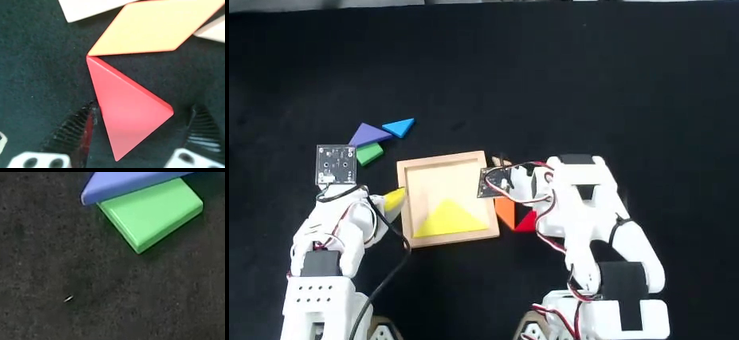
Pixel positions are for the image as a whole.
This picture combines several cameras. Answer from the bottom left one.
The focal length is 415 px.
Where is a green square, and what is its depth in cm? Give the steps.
Pixel: (151, 211)
Edge pixels: (118, 229), (186, 183)
Apparent size = √((186 − 118)² + (229 − 183)²) = 82 px
Actual size ≈ 3.5 cm
Distance from the camera = focal length × actual size ÷ apparent size = 415 × 3.5 ÷ 82 = 17.7 cm
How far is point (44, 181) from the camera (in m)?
0.190
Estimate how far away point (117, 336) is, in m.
0.165
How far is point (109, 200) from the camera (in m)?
0.175
